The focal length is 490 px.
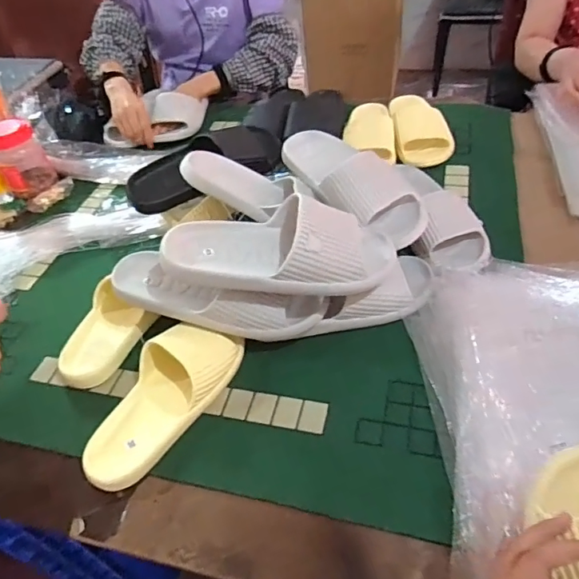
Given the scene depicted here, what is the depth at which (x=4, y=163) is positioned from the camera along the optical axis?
2.869 feet

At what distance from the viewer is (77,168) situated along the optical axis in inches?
37.03

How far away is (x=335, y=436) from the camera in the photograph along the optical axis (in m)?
0.543

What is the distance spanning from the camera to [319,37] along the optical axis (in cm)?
186.4

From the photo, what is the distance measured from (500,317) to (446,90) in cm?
164.9

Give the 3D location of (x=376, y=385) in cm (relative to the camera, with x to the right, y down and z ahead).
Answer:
(10.2, 11.3, 57.6)

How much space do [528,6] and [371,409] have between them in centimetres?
96.6

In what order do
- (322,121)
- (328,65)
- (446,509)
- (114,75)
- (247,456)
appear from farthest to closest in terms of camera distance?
(328,65), (114,75), (322,121), (247,456), (446,509)

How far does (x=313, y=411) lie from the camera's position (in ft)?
1.850

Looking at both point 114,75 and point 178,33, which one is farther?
point 178,33

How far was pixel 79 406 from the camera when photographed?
597 mm

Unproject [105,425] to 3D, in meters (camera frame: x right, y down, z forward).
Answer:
(-0.209, 0.155, 0.557)

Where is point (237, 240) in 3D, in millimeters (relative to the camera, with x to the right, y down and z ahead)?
(-63, -59, 586)

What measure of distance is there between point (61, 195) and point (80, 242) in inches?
6.10

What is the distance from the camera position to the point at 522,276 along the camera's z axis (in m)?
0.627

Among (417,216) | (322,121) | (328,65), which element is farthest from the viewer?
(328,65)

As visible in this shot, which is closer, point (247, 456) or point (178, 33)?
point (247, 456)

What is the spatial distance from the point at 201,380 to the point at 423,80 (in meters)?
1.885

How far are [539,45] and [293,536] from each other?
102.1cm

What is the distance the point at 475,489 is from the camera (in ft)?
1.532

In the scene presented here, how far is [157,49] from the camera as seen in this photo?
47.46 inches

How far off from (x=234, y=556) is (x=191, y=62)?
3.481 feet

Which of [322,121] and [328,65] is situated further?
[328,65]
